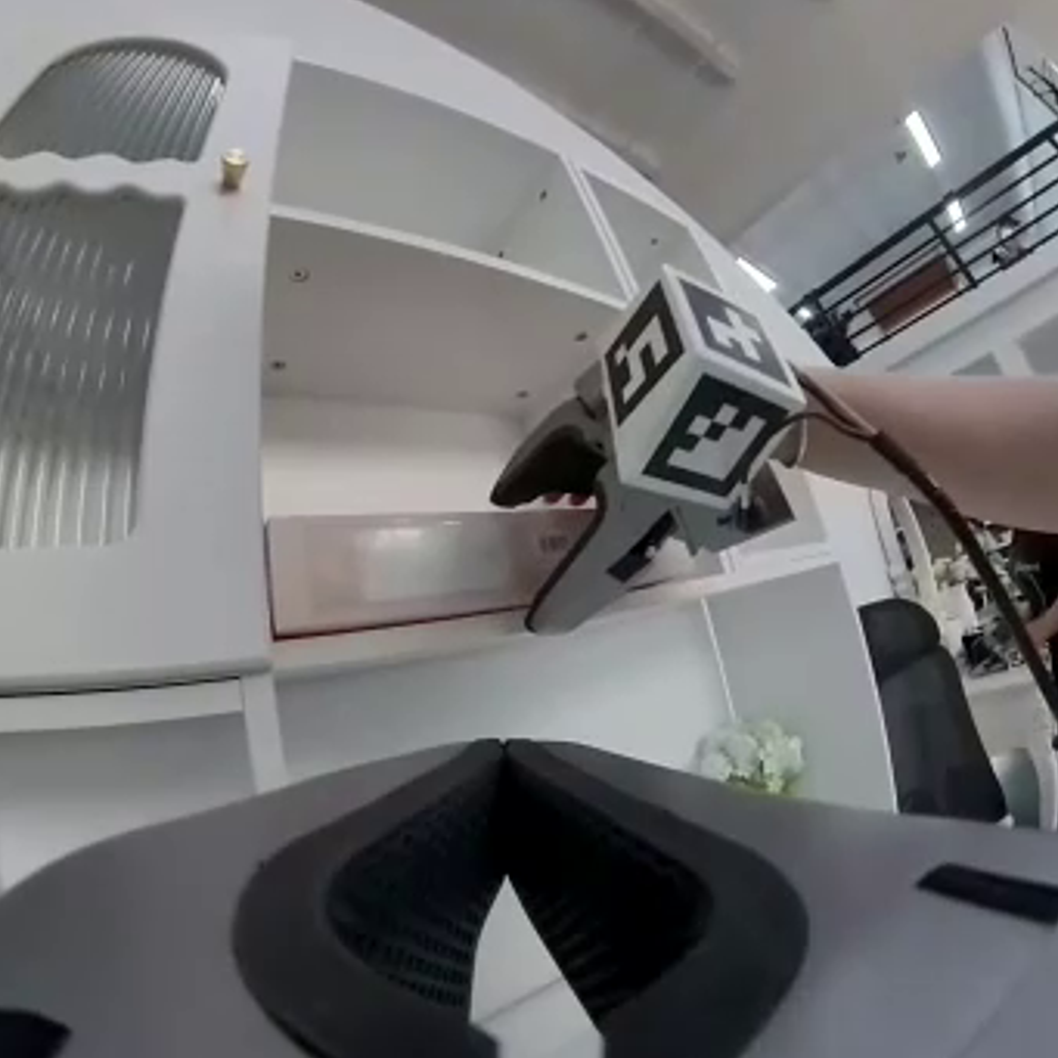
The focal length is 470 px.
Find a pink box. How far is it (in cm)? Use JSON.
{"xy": [342, 575], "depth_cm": 21.9}
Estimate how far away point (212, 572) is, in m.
0.186
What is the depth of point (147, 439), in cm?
18.5
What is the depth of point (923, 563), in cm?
152.7
